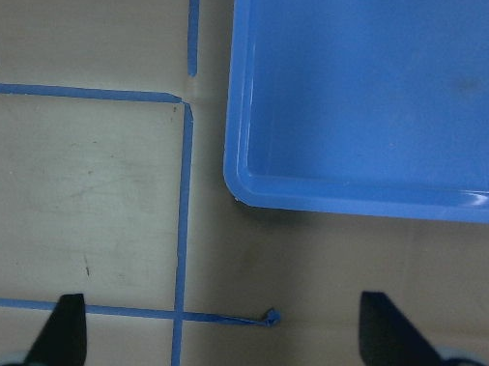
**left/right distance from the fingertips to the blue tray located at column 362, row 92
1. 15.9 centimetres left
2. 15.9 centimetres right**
2. 15.9 centimetres right

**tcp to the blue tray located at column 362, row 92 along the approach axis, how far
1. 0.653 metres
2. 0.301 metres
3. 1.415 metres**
2. 0.301 metres

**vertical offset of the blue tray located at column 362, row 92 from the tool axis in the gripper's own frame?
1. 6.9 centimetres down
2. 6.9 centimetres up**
2. 6.9 centimetres up

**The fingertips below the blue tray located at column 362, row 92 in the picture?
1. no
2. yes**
2. yes

